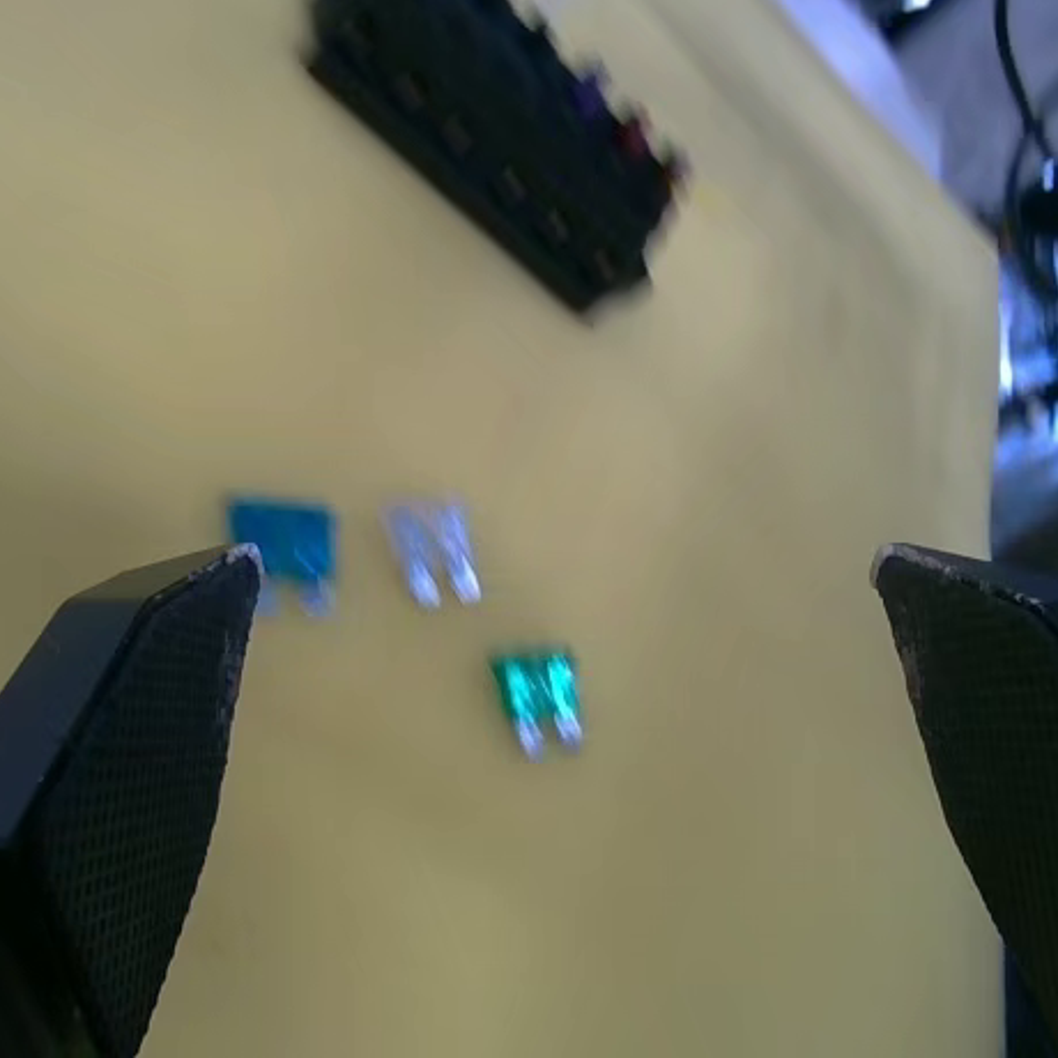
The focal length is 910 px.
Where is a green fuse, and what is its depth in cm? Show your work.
Position in the image: (537, 684)
Edge pixels: (532, 654), (542, 748)
Size in the image = √((542 − 532)² + (748 − 654)²) = 95 px
True size ≈ 1.7 cm
Depth = focal length × true size / size in the image = 910 × 1.7 / 95 = 16.3 cm
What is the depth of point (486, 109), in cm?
21.6
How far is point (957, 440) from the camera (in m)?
0.35
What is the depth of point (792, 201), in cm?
36.5
